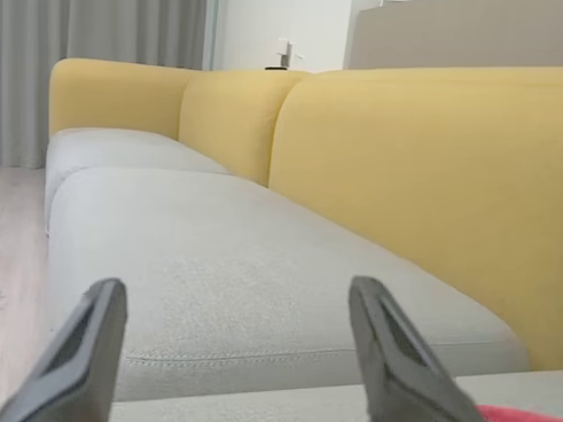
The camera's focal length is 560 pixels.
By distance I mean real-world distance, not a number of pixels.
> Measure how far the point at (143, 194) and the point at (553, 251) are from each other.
74.1 cm.
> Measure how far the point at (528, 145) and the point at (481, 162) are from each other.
8.9 cm.
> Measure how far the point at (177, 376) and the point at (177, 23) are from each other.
340.2 cm.
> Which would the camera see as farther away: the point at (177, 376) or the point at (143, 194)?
The point at (143, 194).
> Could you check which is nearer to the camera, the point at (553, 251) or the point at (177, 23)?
The point at (553, 251).
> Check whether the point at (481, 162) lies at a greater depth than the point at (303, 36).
No.
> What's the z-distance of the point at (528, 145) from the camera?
81.8 cm.
